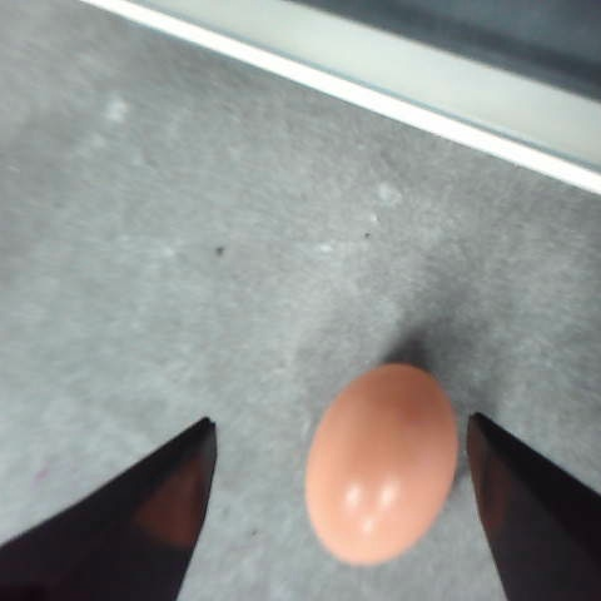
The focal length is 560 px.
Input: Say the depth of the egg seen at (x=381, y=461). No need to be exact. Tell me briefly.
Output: About 15 cm from the camera.
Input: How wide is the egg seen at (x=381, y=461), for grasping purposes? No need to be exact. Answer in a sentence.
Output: It's about 4 cm across.
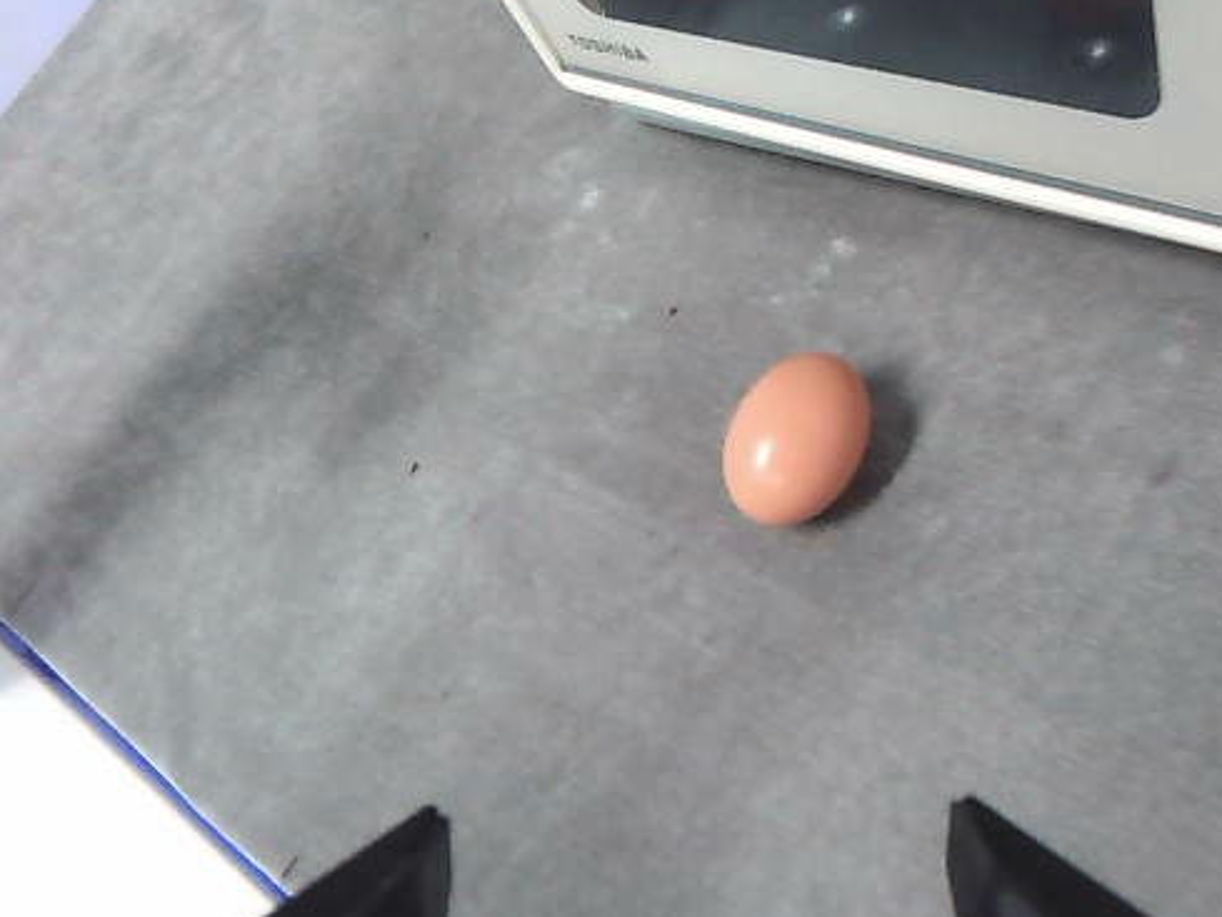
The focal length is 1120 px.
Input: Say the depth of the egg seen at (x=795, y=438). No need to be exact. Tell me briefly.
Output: About 34 cm from the camera.
